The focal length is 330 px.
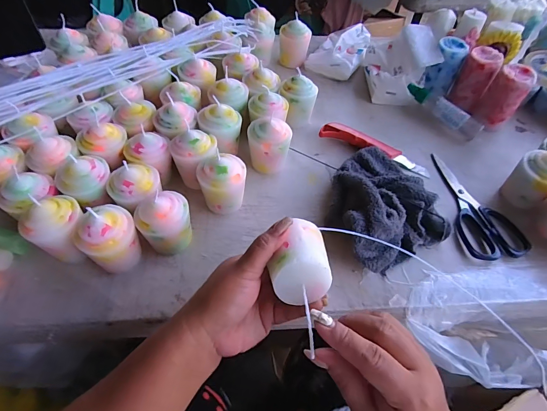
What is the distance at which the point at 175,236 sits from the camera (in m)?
0.362

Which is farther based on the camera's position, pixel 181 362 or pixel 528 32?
pixel 528 32

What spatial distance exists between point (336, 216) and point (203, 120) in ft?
0.701

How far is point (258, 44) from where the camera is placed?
23.09 inches

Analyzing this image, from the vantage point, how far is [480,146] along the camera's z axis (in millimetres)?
538

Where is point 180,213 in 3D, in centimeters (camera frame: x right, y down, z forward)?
(-9.9, 0.9, 35.8)

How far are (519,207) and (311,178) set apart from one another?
0.279 m

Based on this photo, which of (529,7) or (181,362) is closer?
(181,362)

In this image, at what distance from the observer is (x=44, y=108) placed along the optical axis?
17.19 inches

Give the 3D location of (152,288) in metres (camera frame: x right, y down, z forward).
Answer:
(-0.135, 0.093, 0.372)

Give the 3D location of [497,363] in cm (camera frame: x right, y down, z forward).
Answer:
(28.1, 19.8, 41.8)

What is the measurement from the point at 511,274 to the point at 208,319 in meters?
0.363

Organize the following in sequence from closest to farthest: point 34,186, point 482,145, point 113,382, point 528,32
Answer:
point 113,382, point 34,186, point 482,145, point 528,32

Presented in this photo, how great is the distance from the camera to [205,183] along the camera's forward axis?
385mm

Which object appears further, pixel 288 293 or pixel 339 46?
pixel 339 46

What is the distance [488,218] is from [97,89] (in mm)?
554

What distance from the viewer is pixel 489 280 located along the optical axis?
39.1 centimetres

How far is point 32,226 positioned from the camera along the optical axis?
33.0 centimetres

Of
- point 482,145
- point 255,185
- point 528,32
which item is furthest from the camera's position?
point 528,32

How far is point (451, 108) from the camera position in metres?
0.535

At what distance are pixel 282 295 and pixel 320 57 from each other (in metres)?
0.485

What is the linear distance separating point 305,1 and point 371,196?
1201 millimetres

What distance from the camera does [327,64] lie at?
0.605m
